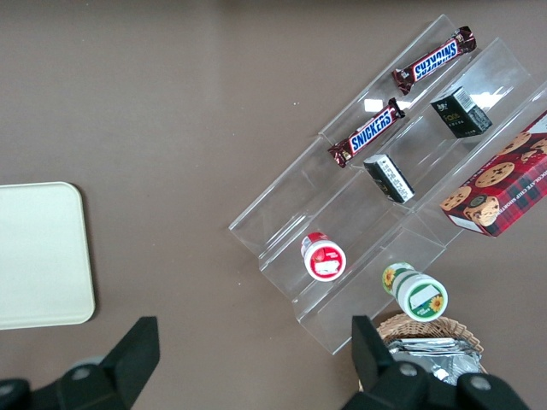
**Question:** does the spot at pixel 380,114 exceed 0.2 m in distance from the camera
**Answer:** yes

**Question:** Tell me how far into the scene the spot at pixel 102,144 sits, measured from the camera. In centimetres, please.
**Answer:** about 59.0 cm

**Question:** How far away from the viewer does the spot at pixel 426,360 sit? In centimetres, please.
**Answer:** about 57.8 cm

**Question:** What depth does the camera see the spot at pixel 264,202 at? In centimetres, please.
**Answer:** about 60.9 cm

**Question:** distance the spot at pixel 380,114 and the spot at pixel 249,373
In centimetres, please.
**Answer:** about 52.2 cm

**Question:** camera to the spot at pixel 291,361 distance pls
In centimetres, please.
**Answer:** about 64.9 cm

